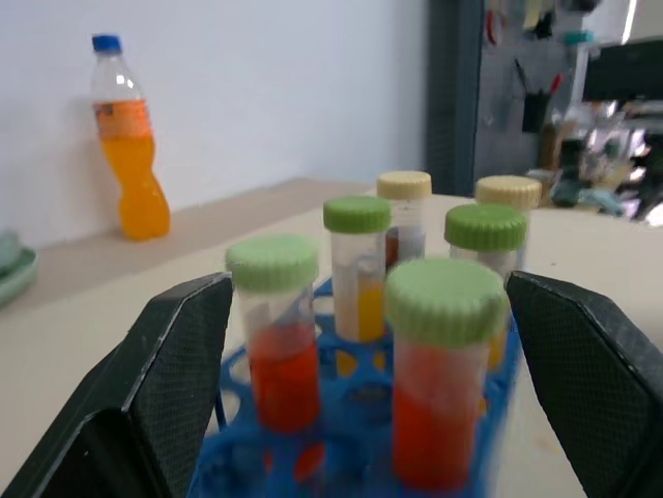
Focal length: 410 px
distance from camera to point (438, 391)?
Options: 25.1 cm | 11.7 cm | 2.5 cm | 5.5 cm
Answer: 11.7 cm
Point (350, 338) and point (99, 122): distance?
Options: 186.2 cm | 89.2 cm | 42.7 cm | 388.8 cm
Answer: 42.7 cm
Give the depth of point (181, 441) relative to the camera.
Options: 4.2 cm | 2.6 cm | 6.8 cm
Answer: 6.8 cm
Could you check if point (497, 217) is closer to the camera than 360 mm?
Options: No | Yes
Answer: Yes
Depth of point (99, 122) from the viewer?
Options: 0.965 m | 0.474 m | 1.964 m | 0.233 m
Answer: 0.474 m
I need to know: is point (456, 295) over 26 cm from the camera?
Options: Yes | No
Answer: No
